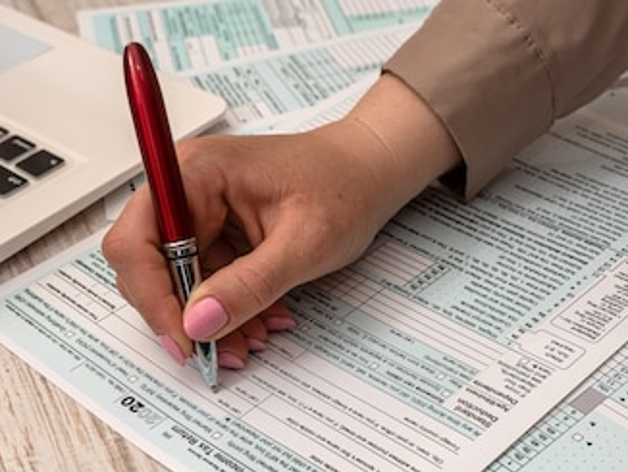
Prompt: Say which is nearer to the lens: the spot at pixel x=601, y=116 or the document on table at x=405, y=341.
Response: document on table at x=405, y=341

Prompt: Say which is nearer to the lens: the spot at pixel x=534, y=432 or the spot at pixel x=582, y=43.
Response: spot at pixel x=534, y=432

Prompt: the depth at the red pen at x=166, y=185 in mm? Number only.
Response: 483

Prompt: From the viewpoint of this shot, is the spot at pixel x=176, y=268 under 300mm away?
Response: No

